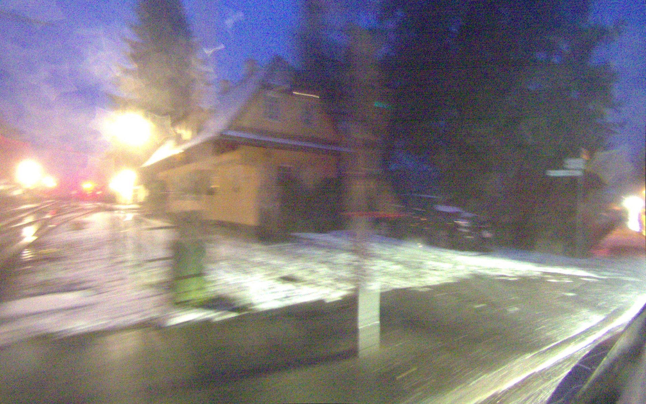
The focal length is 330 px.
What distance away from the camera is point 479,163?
49.3ft

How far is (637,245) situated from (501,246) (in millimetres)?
7564

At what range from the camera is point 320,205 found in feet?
43.4

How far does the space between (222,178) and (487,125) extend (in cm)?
1303

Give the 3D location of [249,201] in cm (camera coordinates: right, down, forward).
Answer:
(-308, 12, 1484)

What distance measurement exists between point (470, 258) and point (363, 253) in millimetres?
2688

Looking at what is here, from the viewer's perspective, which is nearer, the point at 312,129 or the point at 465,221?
the point at 465,221

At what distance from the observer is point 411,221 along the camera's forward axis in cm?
1137

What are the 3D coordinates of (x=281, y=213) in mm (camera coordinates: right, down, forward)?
(-1412, 576, 12764)

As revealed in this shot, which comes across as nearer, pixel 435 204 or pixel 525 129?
pixel 435 204

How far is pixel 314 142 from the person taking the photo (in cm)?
1559

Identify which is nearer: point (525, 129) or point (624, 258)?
point (624, 258)

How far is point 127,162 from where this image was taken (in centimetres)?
4198

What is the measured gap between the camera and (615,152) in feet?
41.7

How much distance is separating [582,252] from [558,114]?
5.26m

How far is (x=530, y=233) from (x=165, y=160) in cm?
1946

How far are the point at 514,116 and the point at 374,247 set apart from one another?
7522 millimetres

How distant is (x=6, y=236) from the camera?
13215mm

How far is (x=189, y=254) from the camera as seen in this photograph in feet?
28.2

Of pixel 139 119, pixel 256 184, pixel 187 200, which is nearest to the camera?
pixel 256 184

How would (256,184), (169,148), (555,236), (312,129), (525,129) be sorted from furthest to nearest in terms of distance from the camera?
1. (169,148)
2. (312,129)
3. (256,184)
4. (525,129)
5. (555,236)

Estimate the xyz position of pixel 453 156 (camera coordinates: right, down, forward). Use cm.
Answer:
(637, -189, 1582)

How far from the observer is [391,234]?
12299 millimetres
